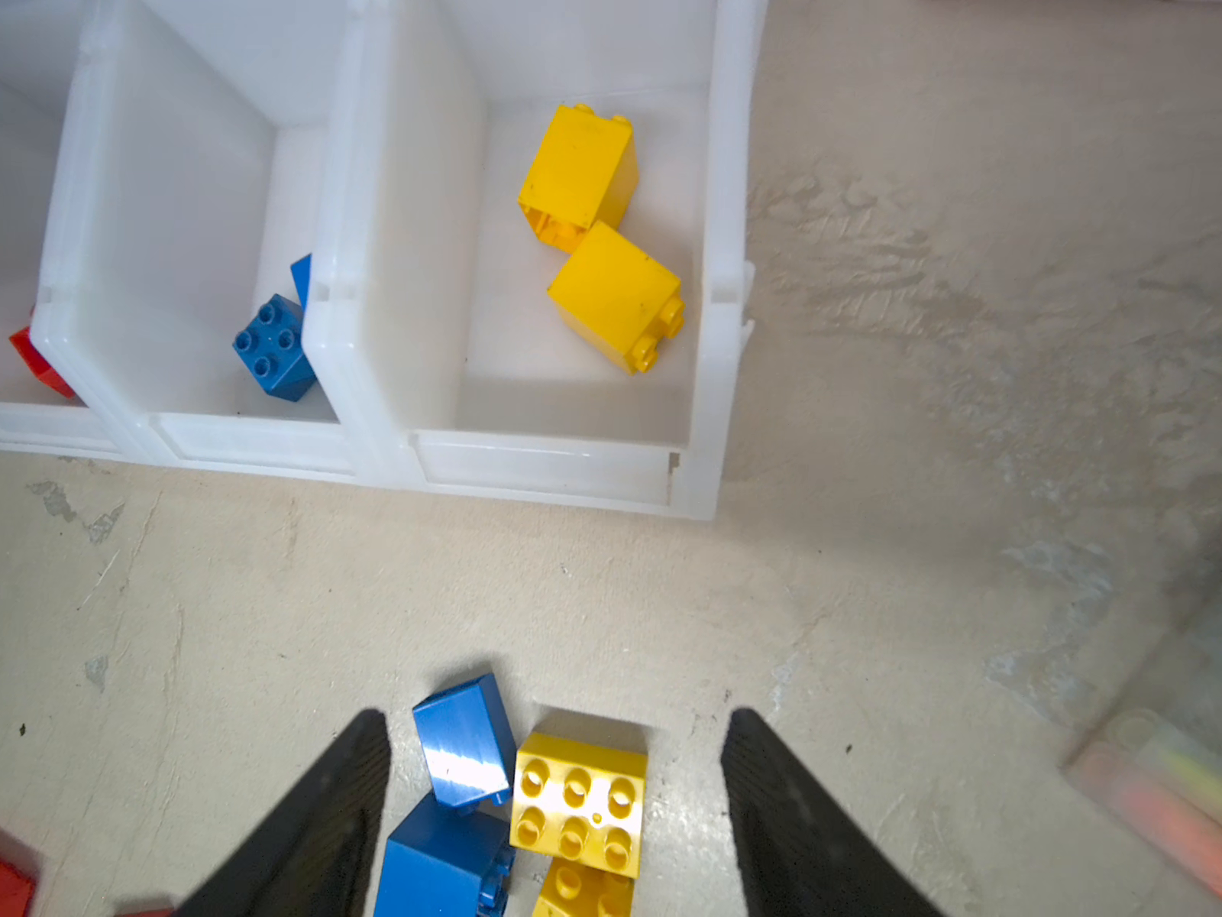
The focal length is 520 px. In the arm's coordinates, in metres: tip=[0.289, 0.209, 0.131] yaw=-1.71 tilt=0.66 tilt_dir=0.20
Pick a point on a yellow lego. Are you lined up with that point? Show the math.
Yellow lego: pixel (577, 785)
Going straight down, the gripper lands at: (627, 629)
Gap right in the picture ≈ -0.018 m
Gap up in the picture ≈ -0.050 m
Picture right, in the arm's axes = (cos(yaw), sin(yaw)) = (cos(-1.71), sin(-1.71)) = (-0.139, -0.990)
Picture up, in the arm's axes = (-sin(yaw), cos(yaw)) = (0.990, -0.139)
Move = gap right · picture right + gap up · picture up = -0.018 · (-0.139, -0.990) + (-0.050) · (0.990, -0.139) = (-0.047, 0.025) m
New position = tip + move = (0.289, 0.209) + (-0.047, 0.025) = (0.242, 0.234) m
Distance to move = √((-0.047)² + 0.025²) = 0.053 m
Lined up (within 0.02 m)? 0.053 ≥ 0.02, so no
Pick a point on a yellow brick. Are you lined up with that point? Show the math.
Yellow brick: pixel (619, 297)
Going straight down, the gripper lands at: (627, 629)
Gap right in the picture ≈ 0.004 m
Gap up in the picture ≈ 0.114 m
Picture right, in the arm's axes = (cos(yaw), sin(yaw)) = (cos(-1.71), sin(-1.71)) = (-0.139, -0.990)
Picture up, in the arm's axes = (-sin(yaw), cos(yaw)) = (0.990, -0.139)
Move = gap right · picture right + gap up · picture up = 0.004 · (-0.139, -0.990) + 0.114 · (0.990, -0.139) = (0.112, -0.020) m
New position = tip + move = (0.289, 0.209) + (0.112, -0.020) = (0.401, 0.189) m
Distance to move = √(0.112² + (-0.020)²) = 0.114 m
Lined up (within 0.02 m)? 0.114 ≥ 0.02, so no
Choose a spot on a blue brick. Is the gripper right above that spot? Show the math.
Blue brick: pixel (267, 345)
Going straight down, the gripper lands at: (627, 629)
Gap right in the picture ≈ -0.158 m
Gap up in the picture ≈ 0.116 m
Picture right, in the arm's axes = (cos(yaw), sin(yaw)) = (cos(-1.71), sin(-1.71)) = (-0.139, -0.990)
Picture up, in the arm's axes = (-sin(yaw), cos(yaw)) = (0.990, -0.139)
Move = gap right · picture right + gap up · picture up = -0.158 · (-0.139, -0.990) + 0.116 · (0.990, -0.139) = (0.137, 0.140) m
New position = tip + move = (0.289, 0.209) + (0.137, 0.140) = (0.426, 0.349) m
Distance to move = √(0.137² + 0.140²) = 0.196 m
Lined up (within 0.02 m)? 0.196 ≥ 0.02, so no
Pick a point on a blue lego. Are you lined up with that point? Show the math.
Blue lego: pixel (460, 717)
Going straight down, the gripper lands at: (627, 629)
Gap right in the picture ≈ -0.066 m
Gap up in the picture ≈ -0.032 m
Picture right, in the arm's axes = (cos(yaw), sin(yaw)) = (cos(-1.71), sin(-1.71)) = (-0.139, -0.990)
Picture up, in the arm's axes = (-sin(yaw), cos(yaw)) = (0.990, -0.139)
Move = gap right · picture right + gap up · picture up = -0.066 · (-0.139, -0.990) + (-0.032) · (0.990, -0.139) = (-0.023, 0.070) m
New position = tip + move = (0.289, 0.209) + (-0.023, 0.070) = (0.266, 0.279) m
Distance to move = √((-0.023)² + 0.070²) = 0.074 m
Lined up (within 0.02 m)? 0.074 ≥ 0.02, so no
